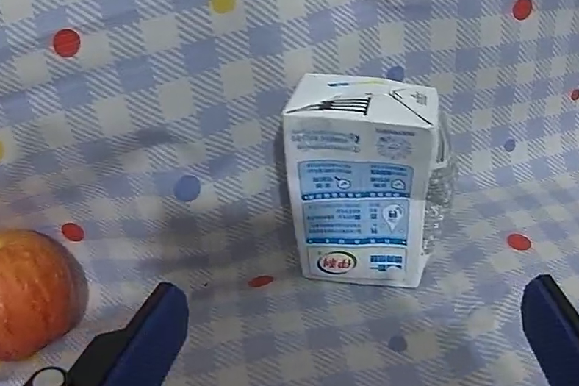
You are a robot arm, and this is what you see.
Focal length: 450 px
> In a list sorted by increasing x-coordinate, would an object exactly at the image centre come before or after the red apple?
after
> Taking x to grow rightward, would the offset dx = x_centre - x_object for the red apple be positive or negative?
positive
